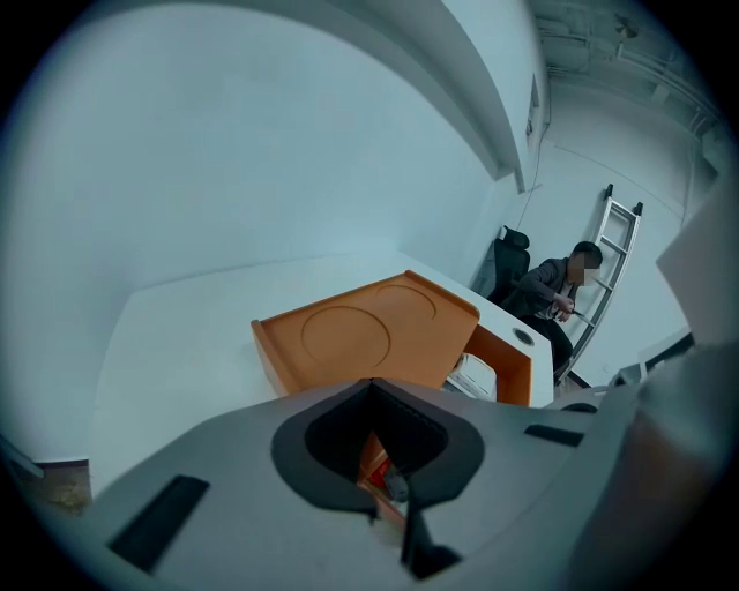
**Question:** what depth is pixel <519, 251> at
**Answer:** about 48.7 inches

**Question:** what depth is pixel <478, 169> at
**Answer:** about 30.2 inches

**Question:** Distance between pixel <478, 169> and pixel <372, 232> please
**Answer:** about 32.0 inches

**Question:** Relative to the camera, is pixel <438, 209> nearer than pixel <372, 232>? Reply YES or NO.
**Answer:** NO

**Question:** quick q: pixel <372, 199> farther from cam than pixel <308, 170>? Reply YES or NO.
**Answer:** YES

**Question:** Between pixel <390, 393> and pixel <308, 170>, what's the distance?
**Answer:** about 17.3 inches

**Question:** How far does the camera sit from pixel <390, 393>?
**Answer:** about 3.3 inches

